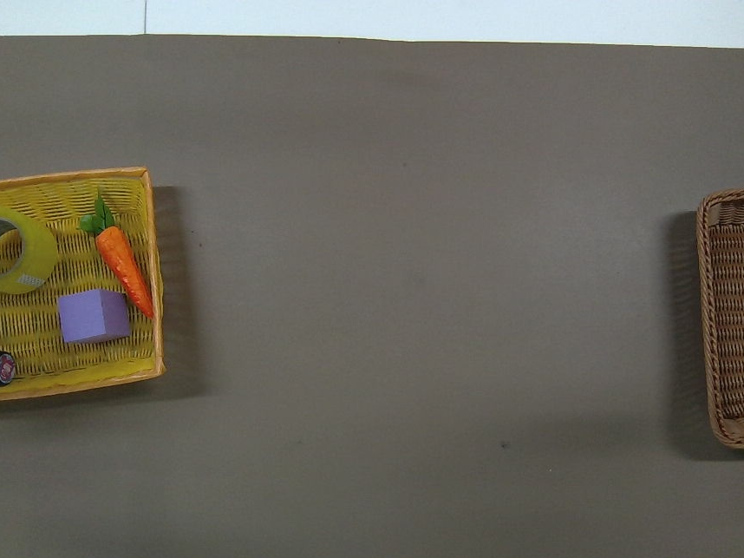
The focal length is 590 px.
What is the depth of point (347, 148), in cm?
87.5
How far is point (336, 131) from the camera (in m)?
0.878
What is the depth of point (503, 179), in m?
0.870
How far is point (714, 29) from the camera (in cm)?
89.0
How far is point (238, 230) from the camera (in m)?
0.865
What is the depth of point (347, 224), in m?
0.865
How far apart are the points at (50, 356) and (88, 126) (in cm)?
34.1
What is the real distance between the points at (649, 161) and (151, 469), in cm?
84.0
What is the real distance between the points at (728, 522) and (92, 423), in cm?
90.3
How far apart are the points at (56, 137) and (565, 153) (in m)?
0.752
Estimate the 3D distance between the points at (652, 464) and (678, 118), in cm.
50.6
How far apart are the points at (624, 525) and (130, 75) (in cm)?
96.4
